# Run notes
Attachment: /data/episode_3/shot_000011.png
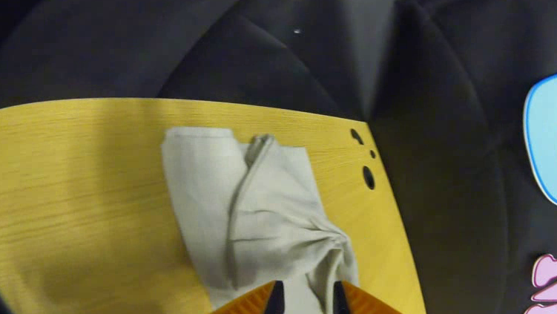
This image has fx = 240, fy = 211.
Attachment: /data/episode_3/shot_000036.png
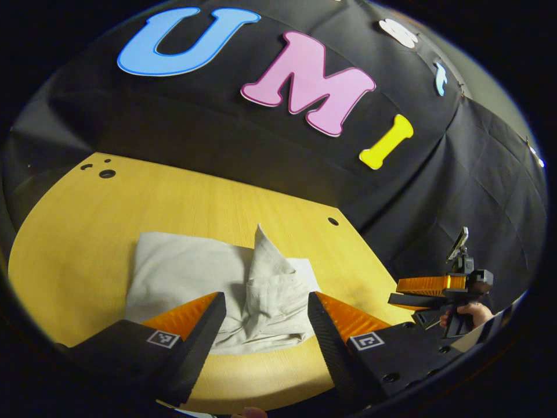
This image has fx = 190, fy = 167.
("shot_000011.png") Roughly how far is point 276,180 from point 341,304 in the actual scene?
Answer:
16.1 cm
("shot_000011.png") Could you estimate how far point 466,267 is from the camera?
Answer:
36.4 cm
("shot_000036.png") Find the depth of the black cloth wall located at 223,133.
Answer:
43.3 cm
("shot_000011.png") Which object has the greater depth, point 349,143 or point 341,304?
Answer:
point 349,143
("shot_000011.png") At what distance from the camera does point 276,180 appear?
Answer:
24.2 cm
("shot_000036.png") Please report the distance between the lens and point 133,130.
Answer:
33.7 cm
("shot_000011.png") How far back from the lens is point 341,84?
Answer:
55.4 cm
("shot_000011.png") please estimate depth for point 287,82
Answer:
56.9 cm
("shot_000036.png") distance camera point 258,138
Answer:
46.1 cm
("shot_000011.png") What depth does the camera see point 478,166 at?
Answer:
35.1 cm
